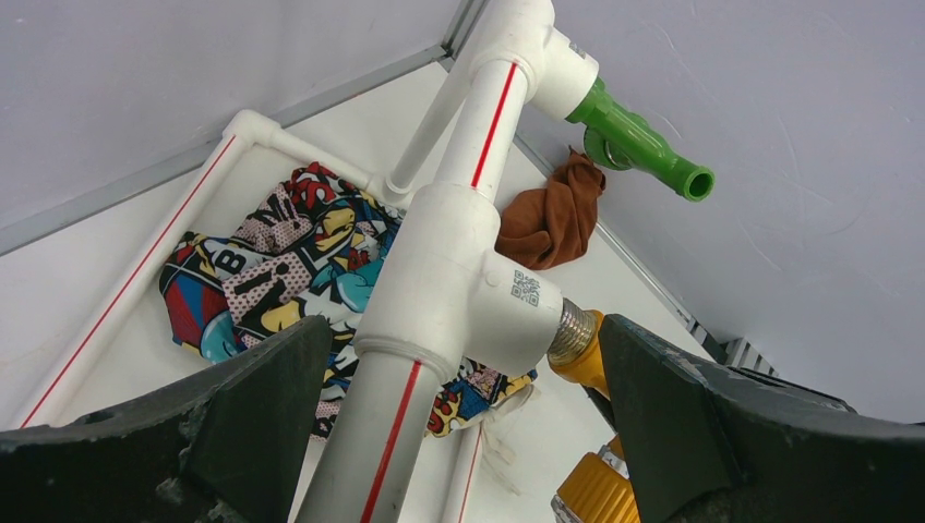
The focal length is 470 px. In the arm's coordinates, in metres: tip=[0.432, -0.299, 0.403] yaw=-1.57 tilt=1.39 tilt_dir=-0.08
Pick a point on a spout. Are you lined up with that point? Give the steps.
Spout: pixel (624, 146)
Where the gripper would land if it went straight down: (463, 321)
Gap right in the image ≈ 0.105 m
Gap up in the image ≈ 0.125 m
Image right, in the arm's axes = (cos(yaw), sin(yaw)) = (cos(-1.57), sin(-1.57)) = (0.001, -1.000)
Image up, in the arm's axes = (-sin(yaw), cos(yaw)) = (1.000, 0.001)
Move = gap right × image right + gap up × image up = 0.105 × (0.001, -1.000) + 0.125 × (1.000, 0.001) = (0.125, -0.105) m
Target = tip + move = (0.432, -0.299) + (0.125, -0.105) = (0.557, -0.404) m
Distance to move = √(0.125² + (-0.105)²) = 0.163 m
Lined up (within 0.02 m)? 0.163 ≥ 0.02, so no
